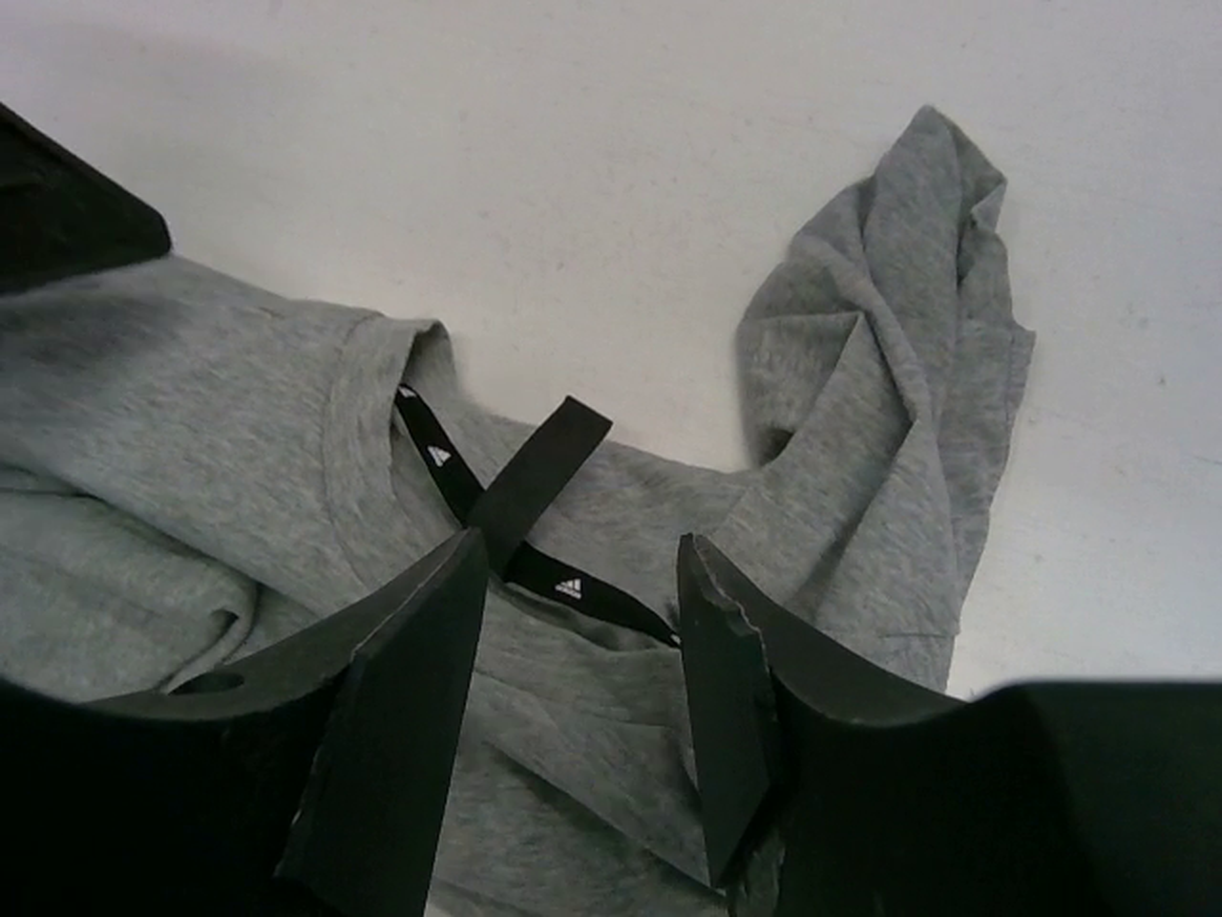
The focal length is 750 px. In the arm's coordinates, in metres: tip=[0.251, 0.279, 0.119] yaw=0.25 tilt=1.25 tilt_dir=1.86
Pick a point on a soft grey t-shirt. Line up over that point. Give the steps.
Soft grey t-shirt: pixel (214, 482)
Going straight down, the gripper lands at: (608, 601)
Error right in the picture ≈ -0.110 m
Error up in the picture ≈ 0.032 m
Picture right, in the arm's axes = (cos(yaw), sin(yaw)) = (cos(0.25), sin(0.25)) = (0.969, 0.247)
Picture up, in the arm's axes = (-sin(yaw), cos(yaw)) = (-0.247, 0.969)
Move = error right × picture right + error up × picture up = -0.110 × (0.969, 0.247) + 0.032 × (-0.247, 0.969) = (-0.114, 0.004) m
Target = tip + move = (0.251, 0.279) + (-0.114, 0.004) = (0.137, 0.283) m
Distance to move = √((-0.114)² + 0.004²) = 0.114 m
Lined up already (within 0.02 m)? 0.114 ≥ 0.02, so no
